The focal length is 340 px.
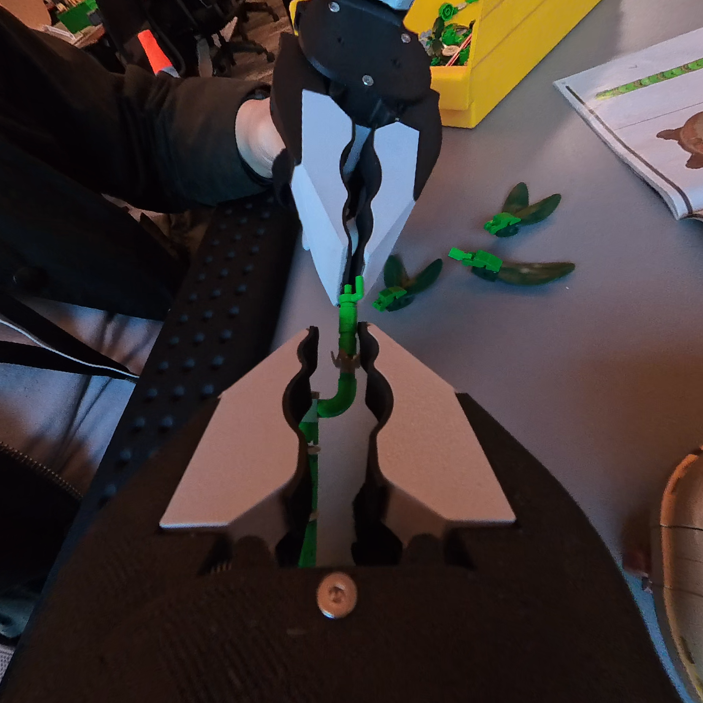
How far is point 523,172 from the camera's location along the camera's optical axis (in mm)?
264

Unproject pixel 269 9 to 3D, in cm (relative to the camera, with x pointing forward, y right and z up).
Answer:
(332.6, -79.8, 329.0)

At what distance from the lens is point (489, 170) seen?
10.89 inches

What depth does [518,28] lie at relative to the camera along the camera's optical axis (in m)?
0.28

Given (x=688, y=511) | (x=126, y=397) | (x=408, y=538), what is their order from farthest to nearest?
(x=126, y=397) > (x=688, y=511) > (x=408, y=538)

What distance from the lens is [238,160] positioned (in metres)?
0.30

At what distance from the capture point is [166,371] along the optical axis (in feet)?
0.79

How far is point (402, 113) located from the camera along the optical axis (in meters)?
0.18

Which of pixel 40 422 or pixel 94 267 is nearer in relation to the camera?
pixel 40 422

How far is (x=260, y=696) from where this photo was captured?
0.04 meters

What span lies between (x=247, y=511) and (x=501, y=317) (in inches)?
7.25

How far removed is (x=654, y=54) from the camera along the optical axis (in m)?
0.29

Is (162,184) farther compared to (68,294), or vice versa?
(162,184)

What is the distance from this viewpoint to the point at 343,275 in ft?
0.51

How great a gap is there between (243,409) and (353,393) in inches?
2.16

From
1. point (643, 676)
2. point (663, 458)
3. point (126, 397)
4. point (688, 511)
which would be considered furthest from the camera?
point (126, 397)

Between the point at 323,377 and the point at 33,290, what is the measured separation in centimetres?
22.8

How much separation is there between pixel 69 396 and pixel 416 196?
292 millimetres

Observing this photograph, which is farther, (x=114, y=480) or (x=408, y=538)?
(x=114, y=480)

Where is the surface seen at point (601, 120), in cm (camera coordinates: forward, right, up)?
(26.7, 18.9, 17.5)

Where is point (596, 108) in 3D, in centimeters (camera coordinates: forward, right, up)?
(27.5, 19.2, 19.0)

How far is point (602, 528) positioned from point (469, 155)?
0.28 meters

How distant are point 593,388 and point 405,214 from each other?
12.6 centimetres
